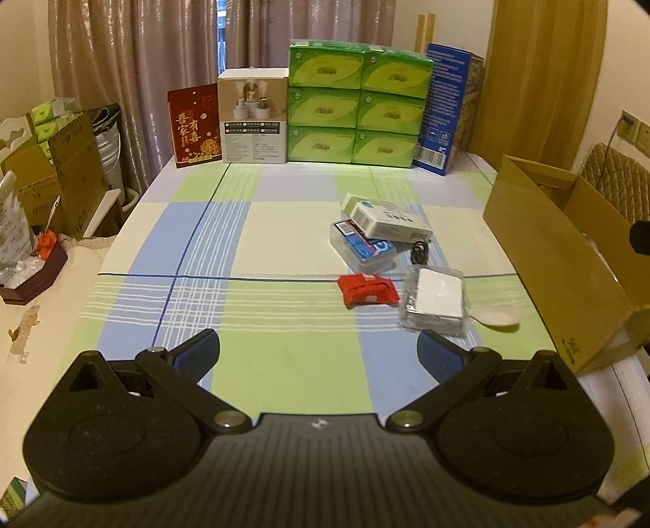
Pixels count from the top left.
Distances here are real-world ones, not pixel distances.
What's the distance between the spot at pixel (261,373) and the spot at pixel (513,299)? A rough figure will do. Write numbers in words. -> Thirty-four centimetres
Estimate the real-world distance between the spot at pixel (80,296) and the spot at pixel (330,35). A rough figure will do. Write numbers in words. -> One hundred forty centimetres
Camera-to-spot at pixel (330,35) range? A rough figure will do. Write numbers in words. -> One hundred ten centimetres
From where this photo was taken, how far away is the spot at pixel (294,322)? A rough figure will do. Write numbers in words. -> Thirty-two centimetres
